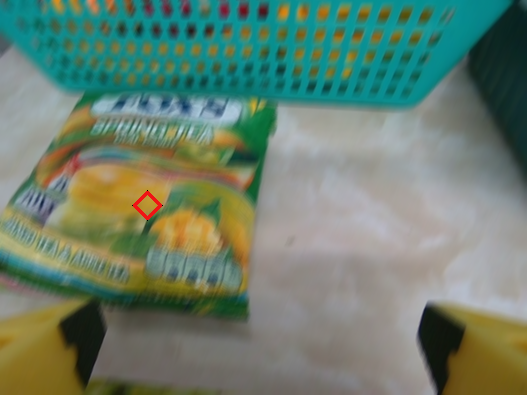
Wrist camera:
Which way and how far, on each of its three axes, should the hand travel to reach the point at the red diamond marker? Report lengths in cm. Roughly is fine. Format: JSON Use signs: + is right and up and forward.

{"right_cm": -5, "up_cm": 0, "forward_cm": 7}

